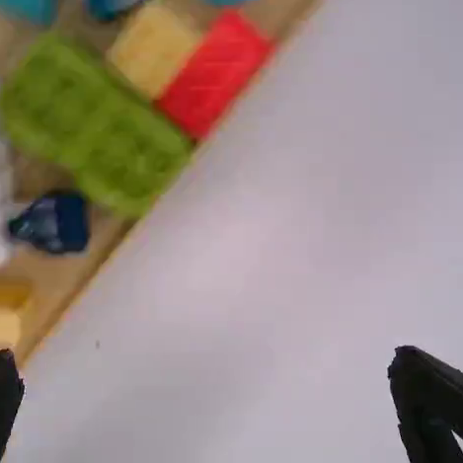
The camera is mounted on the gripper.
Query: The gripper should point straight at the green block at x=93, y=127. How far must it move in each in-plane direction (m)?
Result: 0.06 metres to the left, 0.03 metres up
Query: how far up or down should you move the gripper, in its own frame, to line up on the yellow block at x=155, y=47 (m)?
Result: 0.07 metres up
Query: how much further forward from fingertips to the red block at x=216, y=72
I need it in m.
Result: approximately 0.16 metres
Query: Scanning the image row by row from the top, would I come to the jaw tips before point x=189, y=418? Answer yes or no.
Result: yes
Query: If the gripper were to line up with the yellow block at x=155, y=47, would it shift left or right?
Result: left
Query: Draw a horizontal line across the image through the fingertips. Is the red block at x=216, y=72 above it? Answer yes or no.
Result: yes
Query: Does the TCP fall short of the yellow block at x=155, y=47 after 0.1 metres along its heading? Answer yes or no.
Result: yes
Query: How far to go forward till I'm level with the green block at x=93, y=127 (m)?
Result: approximately 0.13 metres
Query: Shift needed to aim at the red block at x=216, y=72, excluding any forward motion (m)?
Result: 0.01 metres to the right, 0.06 metres up
